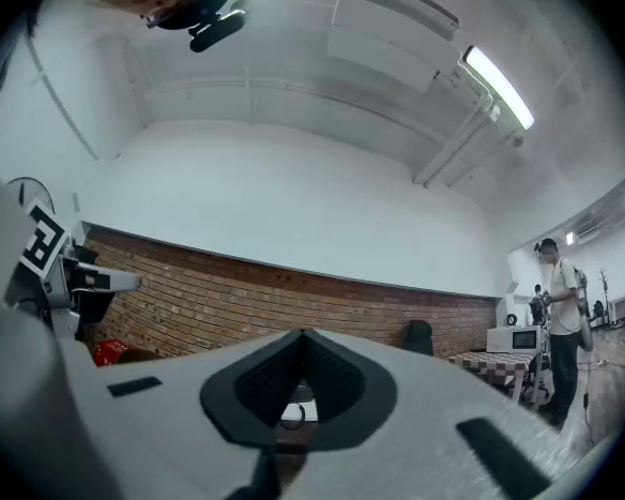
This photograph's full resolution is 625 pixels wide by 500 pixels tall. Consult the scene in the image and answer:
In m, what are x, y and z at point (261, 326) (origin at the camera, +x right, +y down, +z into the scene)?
(-0.351, 0.532, 1.027)

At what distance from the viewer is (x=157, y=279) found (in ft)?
3.090

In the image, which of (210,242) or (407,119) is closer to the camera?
(210,242)

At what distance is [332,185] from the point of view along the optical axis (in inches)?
57.29

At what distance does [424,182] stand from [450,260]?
1025mm

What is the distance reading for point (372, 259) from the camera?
4.108ft

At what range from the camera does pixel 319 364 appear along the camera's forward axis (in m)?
0.085

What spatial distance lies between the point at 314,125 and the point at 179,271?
2.055 meters

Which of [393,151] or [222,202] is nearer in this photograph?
[222,202]

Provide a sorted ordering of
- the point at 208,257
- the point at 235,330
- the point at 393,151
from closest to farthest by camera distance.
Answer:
the point at 235,330, the point at 208,257, the point at 393,151

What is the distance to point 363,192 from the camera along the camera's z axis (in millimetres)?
1513

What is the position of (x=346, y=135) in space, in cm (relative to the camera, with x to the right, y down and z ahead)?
(42.4, -139.5, 171.9)

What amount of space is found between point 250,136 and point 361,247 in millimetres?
1667

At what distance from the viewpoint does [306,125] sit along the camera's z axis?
1648mm

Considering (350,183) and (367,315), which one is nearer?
(367,315)

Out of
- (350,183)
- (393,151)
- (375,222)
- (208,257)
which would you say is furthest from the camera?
(393,151)

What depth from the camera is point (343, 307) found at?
3.934 ft

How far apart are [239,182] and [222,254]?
2.159ft

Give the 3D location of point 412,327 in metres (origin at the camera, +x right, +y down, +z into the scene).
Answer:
(0.824, 0.625, 1.137)

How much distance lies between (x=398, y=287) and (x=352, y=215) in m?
0.723

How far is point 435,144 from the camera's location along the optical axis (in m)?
1.580

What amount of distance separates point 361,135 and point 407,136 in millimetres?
576

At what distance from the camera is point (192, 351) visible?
0.837m
